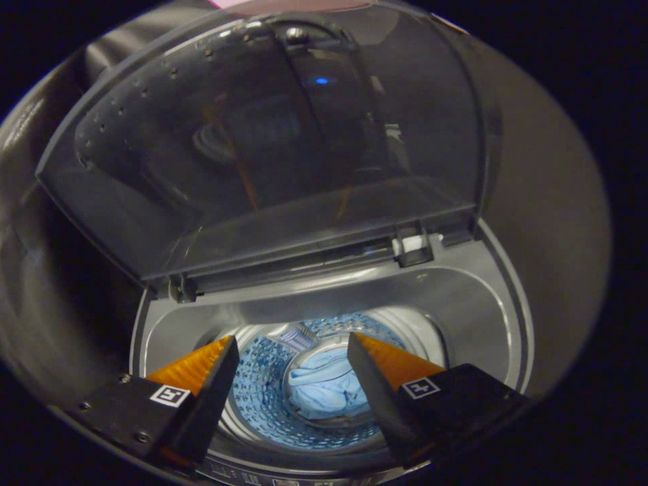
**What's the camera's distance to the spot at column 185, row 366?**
That's 8.7 cm.

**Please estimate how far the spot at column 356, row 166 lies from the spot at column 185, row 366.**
I get 19.7 cm.

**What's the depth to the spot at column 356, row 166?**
16.7 cm.

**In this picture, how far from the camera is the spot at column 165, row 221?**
It's about 18.1 cm away.

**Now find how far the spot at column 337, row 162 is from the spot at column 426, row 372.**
Roughly 17.2 cm.

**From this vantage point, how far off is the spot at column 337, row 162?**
It's roughly 16.3 cm from the lens.

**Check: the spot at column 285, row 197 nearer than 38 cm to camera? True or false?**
True

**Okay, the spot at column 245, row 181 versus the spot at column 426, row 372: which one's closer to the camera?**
the spot at column 426, row 372

